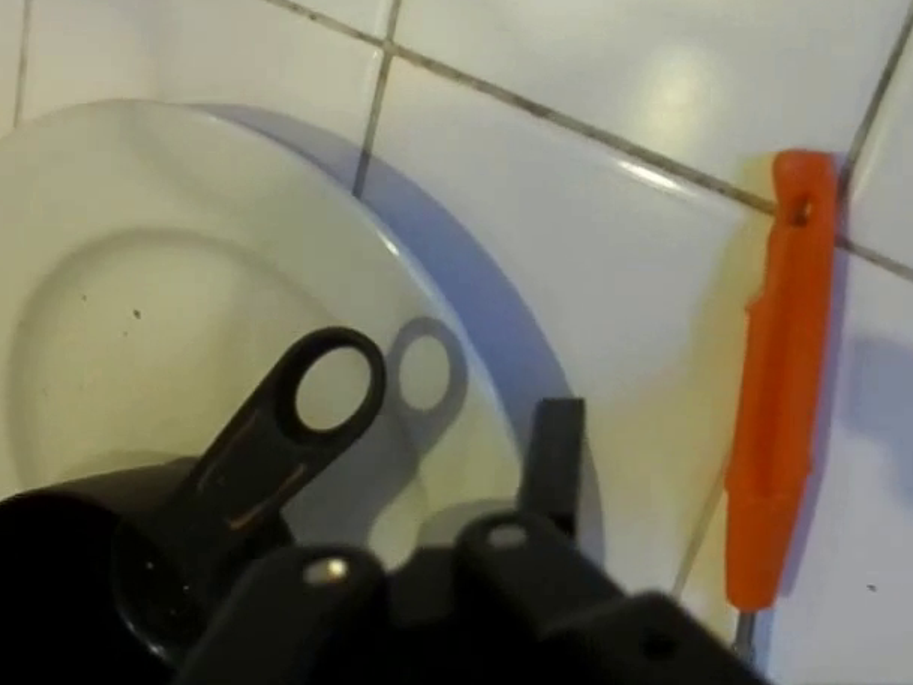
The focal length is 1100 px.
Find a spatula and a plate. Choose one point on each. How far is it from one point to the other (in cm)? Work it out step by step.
Spatula: pixel (777, 397), depth ~ 23.4 cm
Plate: pixel (104, 352), depth ~ 30.6 cm
Difference in the image plane ~ 17.7 cm
Depth difference = 30.6 - 23.4 = 7.2 cm
Distance = sqrt(difference in the image plane**2 + depth difference**2) = sqrt(17.7**2 + 7.2**2) = 19.1 cm
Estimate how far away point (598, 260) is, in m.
0.25
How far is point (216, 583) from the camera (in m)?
0.25
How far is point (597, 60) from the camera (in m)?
0.24
